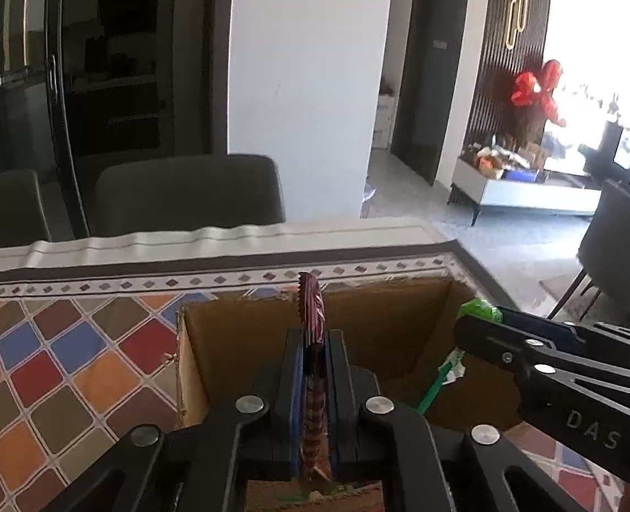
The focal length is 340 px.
Depth to the packet seen at column 310, row 314, please. Use metres.
I'd say 0.12 m.
Of the two, the point at column 398, row 70 and the lollipop seen at column 481, row 308, which is closest to the camera?
The lollipop seen at column 481, row 308 is closer to the camera.
Please tell me the depth of the point at column 496, row 2 as seen from the camera. Use metres.
1.66 m.
Checking: how far is the point at column 394, row 208 from my camera right now (metres)?
2.42 m.
